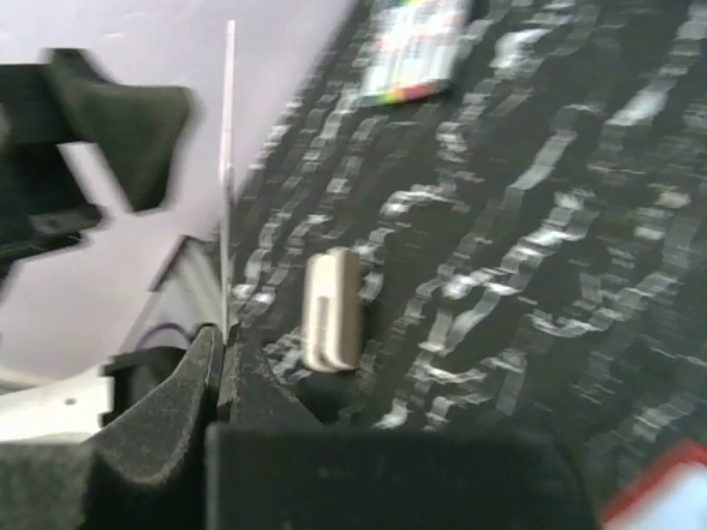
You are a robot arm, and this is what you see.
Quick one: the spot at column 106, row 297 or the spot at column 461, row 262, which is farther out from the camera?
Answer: the spot at column 106, row 297
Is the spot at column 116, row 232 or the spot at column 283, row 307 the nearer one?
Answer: the spot at column 283, row 307
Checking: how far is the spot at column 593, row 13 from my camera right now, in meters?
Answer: ~0.456 metres
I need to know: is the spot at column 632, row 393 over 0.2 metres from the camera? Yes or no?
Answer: yes
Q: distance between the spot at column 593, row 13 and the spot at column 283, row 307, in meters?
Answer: ~0.353 metres
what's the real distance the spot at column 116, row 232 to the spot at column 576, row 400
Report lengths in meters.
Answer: ~0.573 metres
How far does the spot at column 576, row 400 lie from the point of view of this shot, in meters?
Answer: ~0.382 metres
